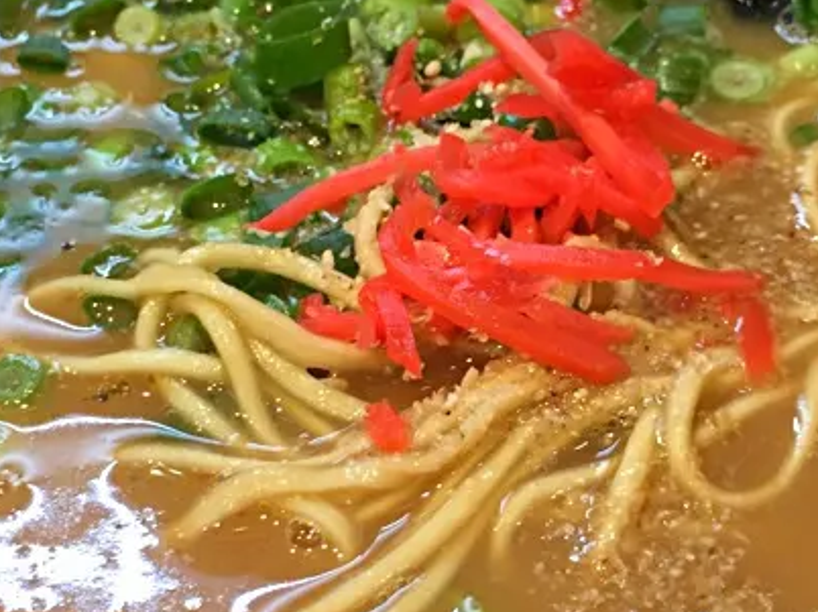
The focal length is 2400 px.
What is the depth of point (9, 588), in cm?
22.6
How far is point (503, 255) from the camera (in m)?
0.237
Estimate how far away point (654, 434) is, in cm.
23.7
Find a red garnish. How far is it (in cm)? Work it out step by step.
Location: (526, 210)
Endpoints: (257, 226), (749, 149)
Size in pixels = √((749 - 257)² + (226 - 149)²) = 498 px
Actual size ≈ 5.1 cm
Distance from the camera = focal length × actual size / size in pixels = 2400 × 5.1 / 498 = 24.6 cm
